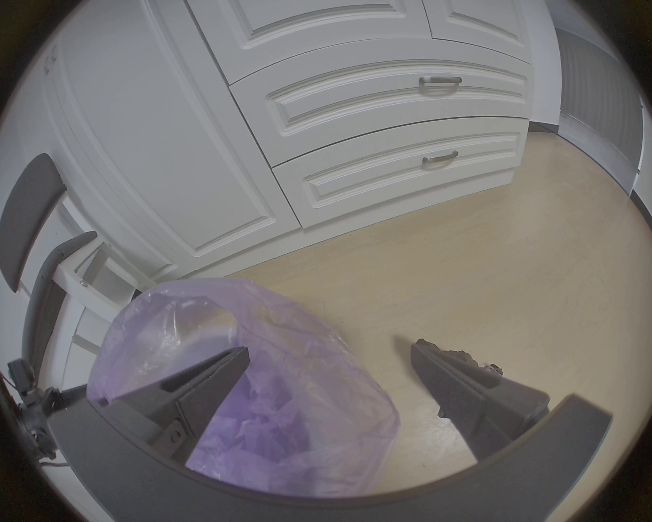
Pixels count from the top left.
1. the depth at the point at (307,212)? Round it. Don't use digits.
forty-three centimetres
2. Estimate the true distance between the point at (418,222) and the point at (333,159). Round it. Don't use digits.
thirty centimetres
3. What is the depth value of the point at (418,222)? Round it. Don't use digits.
forty-seven centimetres
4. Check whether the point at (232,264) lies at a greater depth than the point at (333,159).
yes
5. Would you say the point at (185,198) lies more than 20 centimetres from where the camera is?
yes
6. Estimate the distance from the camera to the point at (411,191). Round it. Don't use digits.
forty-two centimetres
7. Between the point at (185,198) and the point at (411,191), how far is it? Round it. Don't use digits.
fifty-seven centimetres
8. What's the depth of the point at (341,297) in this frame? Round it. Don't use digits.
forty-one centimetres
